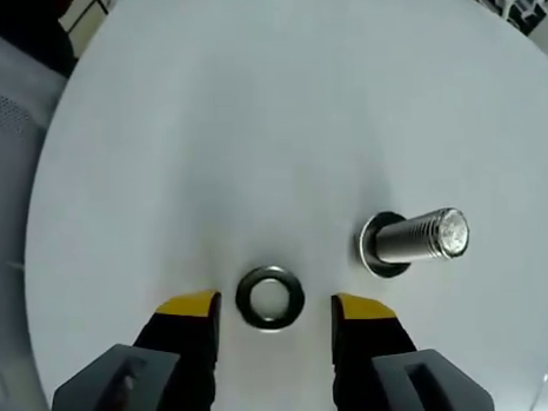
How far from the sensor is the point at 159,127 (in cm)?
14.5

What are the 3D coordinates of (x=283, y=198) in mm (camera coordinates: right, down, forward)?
(6, -4, 140)

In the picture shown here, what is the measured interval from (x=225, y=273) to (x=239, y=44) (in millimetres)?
163

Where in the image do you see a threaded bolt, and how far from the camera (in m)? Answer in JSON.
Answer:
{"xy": [416, 236], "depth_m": 0.084}

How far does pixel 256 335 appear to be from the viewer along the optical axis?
4.90 inches

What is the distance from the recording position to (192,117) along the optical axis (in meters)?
0.147

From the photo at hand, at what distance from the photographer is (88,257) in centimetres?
12.6

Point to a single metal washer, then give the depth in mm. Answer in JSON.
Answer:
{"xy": [272, 297], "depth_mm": 129}

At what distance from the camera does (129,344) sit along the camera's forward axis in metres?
0.117

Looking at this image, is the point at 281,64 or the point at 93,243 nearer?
the point at 93,243

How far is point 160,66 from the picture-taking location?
0.155 meters

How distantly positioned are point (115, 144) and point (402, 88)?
0.707 feet

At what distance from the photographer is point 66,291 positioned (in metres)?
0.120

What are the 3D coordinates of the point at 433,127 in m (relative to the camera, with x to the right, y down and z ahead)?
(0.122, -0.056, 0.155)

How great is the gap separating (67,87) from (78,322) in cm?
19.9

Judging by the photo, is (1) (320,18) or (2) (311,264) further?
(1) (320,18)

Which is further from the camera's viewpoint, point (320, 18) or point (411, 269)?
point (320, 18)

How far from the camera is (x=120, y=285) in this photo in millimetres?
125

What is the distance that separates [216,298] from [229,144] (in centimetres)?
8.8
